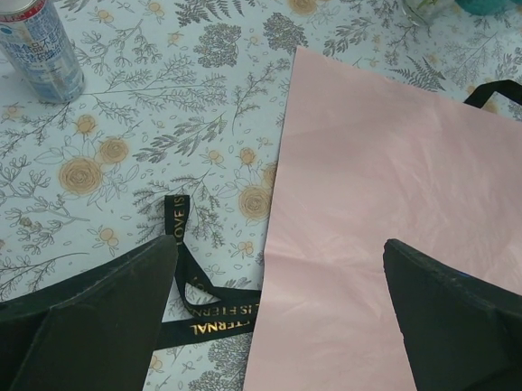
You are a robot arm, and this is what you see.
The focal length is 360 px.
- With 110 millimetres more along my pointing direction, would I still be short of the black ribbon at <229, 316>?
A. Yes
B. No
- B. No
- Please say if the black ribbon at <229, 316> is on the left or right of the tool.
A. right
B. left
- B. left
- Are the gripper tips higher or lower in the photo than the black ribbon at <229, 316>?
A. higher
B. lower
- A. higher
